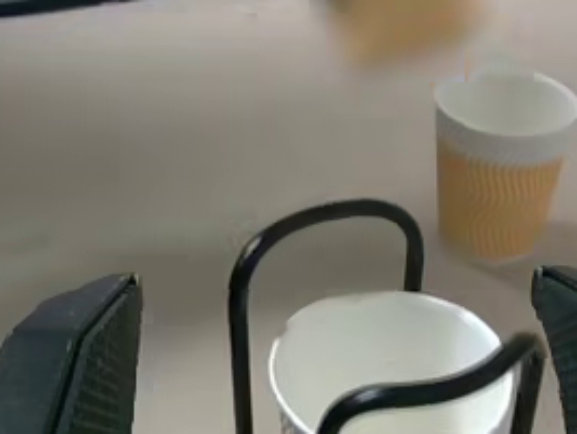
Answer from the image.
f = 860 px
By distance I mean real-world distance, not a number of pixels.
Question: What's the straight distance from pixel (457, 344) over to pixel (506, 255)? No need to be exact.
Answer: That's roughly 19 centimetres.

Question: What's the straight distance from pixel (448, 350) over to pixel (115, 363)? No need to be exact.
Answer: That's roughly 19 centimetres.

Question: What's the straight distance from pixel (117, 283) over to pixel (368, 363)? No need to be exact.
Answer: That's roughly 19 centimetres.

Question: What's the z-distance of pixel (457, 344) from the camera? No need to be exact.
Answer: Approximately 27 centimetres.

